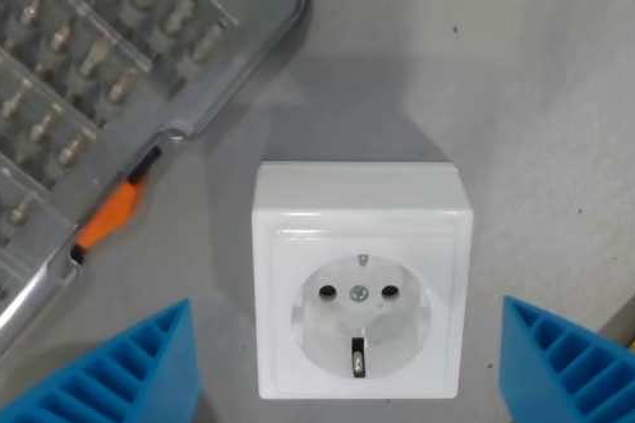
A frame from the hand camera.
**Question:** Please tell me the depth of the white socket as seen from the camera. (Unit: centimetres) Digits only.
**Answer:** 21.3

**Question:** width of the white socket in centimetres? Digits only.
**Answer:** 6.1

